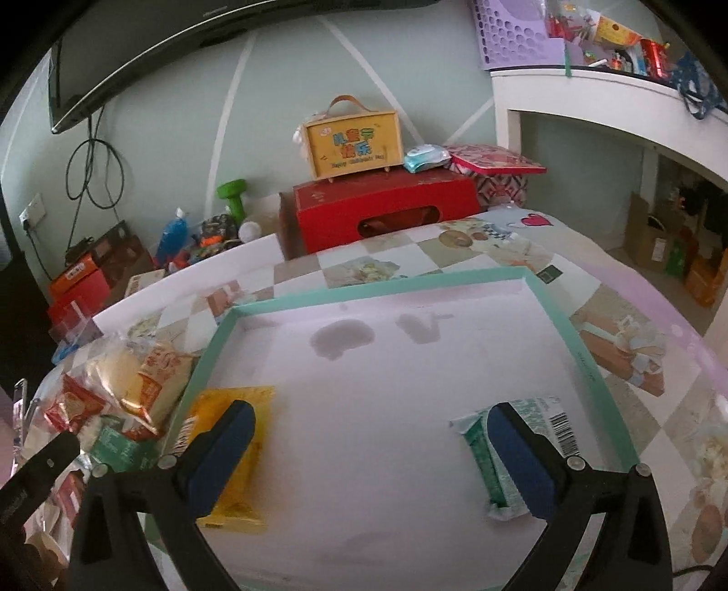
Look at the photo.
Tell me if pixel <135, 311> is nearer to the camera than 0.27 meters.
no
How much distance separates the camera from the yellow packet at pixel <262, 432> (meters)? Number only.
0.178
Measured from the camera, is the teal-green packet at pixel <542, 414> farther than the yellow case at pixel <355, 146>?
no
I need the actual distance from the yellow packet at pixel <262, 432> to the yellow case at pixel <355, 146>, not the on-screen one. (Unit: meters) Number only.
0.551
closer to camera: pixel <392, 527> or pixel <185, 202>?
pixel <392, 527>
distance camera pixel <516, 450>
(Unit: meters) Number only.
0.077
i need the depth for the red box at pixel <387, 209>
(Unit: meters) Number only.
0.447
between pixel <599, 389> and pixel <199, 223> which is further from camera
pixel <199, 223>
